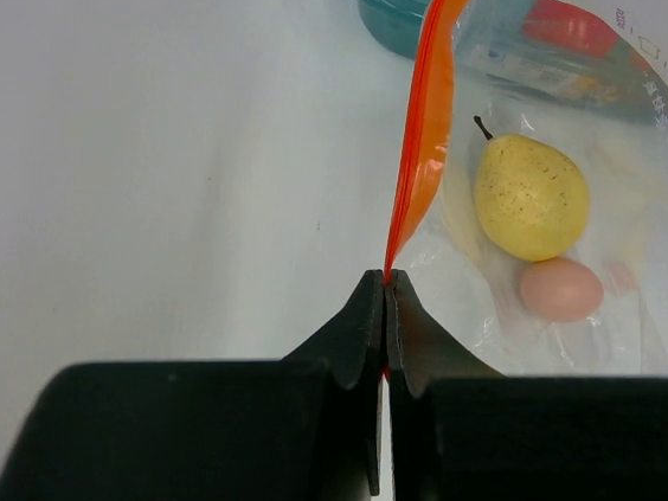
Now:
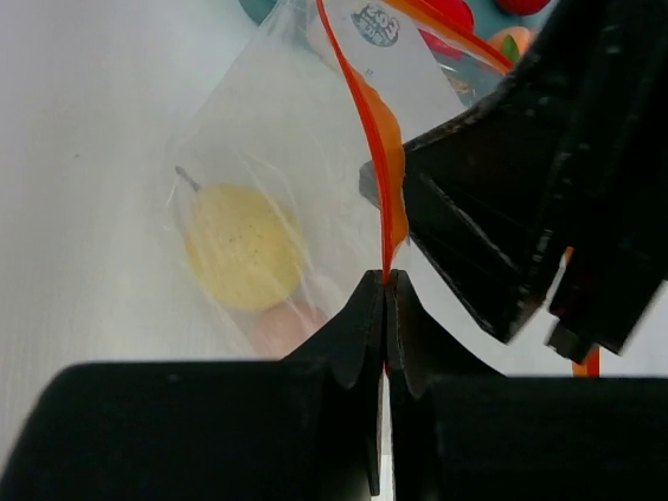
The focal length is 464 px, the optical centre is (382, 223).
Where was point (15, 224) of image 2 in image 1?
[152, 243]
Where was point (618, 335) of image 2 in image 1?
moved
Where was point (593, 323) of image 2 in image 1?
moved
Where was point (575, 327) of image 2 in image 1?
moved
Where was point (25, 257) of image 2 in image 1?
[158, 275]
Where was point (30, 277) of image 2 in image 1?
[161, 295]
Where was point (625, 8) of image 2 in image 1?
moved
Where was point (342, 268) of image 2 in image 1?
[470, 298]
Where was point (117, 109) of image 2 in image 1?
[246, 132]
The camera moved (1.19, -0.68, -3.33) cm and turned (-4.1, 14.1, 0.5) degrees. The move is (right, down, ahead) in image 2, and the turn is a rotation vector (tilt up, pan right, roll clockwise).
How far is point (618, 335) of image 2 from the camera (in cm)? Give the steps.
In image 1: it moved, so can't triangulate
Estimated depth ≈ 10.0 cm
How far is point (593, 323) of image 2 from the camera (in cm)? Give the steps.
In image 1: it moved, so can't triangulate
Estimated depth ≈ 10.3 cm
